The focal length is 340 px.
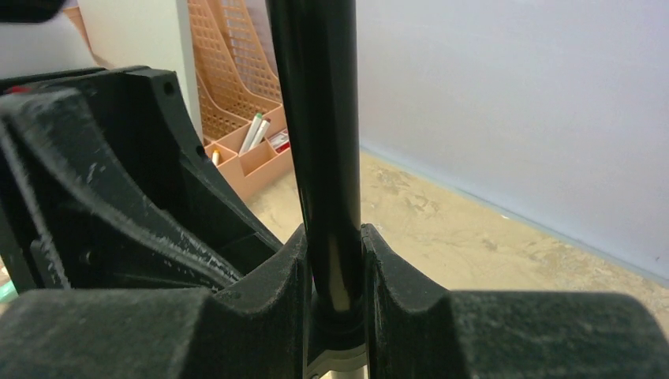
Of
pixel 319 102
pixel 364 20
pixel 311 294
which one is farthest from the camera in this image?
pixel 364 20

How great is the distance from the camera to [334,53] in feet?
0.233

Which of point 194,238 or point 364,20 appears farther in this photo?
point 364,20

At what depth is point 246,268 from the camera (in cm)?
15.7

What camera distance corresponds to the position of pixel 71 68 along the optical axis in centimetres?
13.6

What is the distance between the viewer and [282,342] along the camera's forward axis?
7.1cm

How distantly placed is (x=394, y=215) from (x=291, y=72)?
0.479 m

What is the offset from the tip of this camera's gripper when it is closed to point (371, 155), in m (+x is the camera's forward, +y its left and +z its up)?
(0.515, -0.061, 0.091)

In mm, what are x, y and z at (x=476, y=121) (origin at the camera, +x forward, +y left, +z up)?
(520, -207, 113)

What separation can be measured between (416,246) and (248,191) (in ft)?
0.956

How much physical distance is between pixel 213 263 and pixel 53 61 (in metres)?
0.098

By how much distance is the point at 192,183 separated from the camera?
156 millimetres

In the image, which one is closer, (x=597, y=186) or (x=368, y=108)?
(x=597, y=186)

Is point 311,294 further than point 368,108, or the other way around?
point 368,108

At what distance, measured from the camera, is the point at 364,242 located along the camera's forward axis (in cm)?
12.0

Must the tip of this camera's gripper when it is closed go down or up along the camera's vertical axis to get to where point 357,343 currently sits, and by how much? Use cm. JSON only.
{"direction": "down", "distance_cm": 4.0}

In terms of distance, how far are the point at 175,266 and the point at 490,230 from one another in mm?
470

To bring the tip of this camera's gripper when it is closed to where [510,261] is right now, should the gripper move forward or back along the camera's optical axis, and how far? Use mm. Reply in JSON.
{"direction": "forward", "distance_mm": 311}

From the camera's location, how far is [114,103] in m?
0.136

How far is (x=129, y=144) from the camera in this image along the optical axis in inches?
5.60

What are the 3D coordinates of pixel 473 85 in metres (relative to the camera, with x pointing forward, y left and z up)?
(0.496, -0.193, 0.159)

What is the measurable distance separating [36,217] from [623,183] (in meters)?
0.557

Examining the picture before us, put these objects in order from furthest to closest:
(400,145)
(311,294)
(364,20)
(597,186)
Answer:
(400,145) > (364,20) > (597,186) > (311,294)

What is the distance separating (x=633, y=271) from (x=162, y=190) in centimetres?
56.1

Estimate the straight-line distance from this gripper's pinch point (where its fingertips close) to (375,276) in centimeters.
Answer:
5.7

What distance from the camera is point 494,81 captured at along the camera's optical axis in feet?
1.556

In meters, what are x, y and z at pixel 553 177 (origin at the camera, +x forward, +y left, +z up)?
(0.483, -0.302, 0.026)
